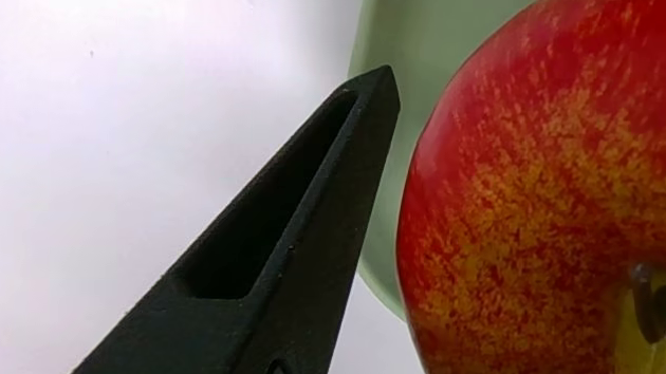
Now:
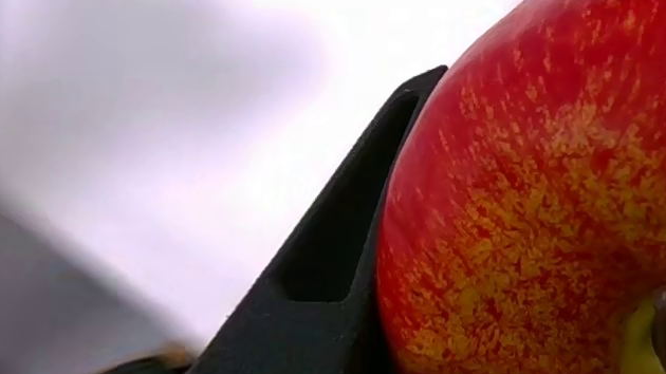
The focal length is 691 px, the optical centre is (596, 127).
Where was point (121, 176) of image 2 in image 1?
out of view
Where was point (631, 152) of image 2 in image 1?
moved
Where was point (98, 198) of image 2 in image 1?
out of view
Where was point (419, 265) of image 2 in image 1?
on the gripper
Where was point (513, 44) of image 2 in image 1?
on the gripper
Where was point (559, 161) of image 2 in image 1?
moved
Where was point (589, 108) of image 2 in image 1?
moved
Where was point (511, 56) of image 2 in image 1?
on the gripper
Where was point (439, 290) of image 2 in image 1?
on the gripper
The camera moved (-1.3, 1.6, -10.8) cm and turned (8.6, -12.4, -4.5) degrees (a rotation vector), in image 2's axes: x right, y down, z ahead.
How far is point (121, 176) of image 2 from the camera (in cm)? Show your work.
Match in image 1: out of view, so can't triangulate
Estimated depth ~ 39.0 cm
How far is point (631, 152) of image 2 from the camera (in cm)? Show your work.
Match in image 1: it moved, so can't triangulate
Estimated depth ~ 6.8 cm
